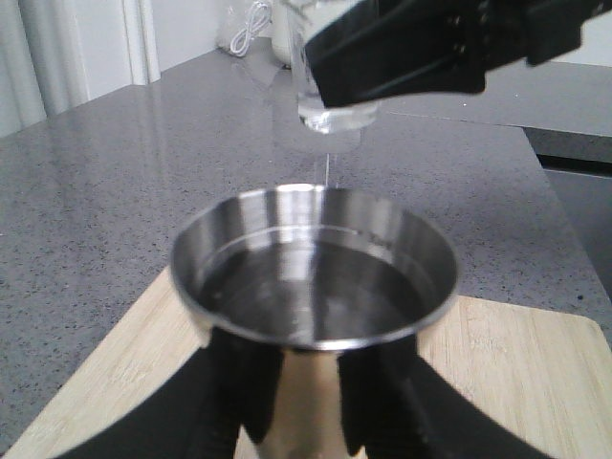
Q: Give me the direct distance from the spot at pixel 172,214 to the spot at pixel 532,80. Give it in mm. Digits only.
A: 845
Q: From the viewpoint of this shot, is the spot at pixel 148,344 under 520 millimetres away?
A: yes
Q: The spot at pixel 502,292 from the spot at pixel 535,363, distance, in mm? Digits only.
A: 90
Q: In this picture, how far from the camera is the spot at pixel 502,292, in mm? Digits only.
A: 344
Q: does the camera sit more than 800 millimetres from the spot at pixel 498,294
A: no
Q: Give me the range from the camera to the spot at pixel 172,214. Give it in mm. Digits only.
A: 420
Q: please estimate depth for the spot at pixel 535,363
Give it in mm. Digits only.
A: 259
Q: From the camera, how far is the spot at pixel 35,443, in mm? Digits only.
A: 205
